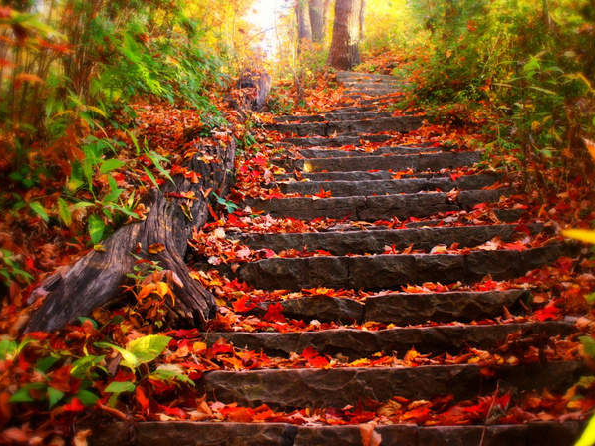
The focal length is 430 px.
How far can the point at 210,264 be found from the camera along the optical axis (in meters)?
3.32

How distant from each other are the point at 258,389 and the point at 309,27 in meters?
13.7

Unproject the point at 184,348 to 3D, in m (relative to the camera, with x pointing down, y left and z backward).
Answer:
(0.68, 0.60, -2.31)

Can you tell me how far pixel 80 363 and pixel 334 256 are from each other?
2.05 m

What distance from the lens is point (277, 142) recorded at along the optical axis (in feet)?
20.0

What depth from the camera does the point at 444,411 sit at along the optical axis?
2.06 metres

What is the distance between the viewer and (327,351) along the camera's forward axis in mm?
2542

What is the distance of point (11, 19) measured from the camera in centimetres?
114

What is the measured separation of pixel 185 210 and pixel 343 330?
160cm

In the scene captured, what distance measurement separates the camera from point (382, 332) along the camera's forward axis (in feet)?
8.28

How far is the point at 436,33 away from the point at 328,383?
23.8ft

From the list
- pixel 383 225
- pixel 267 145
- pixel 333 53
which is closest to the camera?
pixel 383 225

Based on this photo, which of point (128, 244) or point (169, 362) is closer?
point (169, 362)

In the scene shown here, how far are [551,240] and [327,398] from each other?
2.06m

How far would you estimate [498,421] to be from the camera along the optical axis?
1807 mm

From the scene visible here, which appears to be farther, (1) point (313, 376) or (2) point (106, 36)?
(2) point (106, 36)

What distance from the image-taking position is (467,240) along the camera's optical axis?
11.7 feet

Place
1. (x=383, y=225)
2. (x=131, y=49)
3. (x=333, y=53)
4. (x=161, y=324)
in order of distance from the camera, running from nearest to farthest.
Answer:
(x=161, y=324), (x=131, y=49), (x=383, y=225), (x=333, y=53)

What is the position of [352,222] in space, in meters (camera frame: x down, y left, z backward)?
(0.00, -0.52, -4.17)

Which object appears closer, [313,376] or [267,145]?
[313,376]

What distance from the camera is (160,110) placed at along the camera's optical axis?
195 inches

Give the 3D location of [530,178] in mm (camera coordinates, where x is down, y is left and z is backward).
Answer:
(-405, -2129, -4014)

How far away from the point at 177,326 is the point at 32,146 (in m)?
1.49
